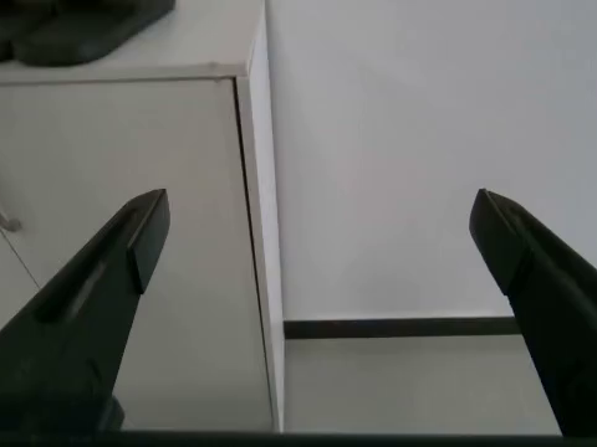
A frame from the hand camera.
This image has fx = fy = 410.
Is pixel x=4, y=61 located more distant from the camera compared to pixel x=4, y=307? no
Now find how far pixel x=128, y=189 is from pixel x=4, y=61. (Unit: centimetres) 14.9
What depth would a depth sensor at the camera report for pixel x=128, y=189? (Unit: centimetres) 40.0
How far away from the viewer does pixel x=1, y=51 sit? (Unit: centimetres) 35.0
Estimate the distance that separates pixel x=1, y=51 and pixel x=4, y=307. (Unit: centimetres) 32.9
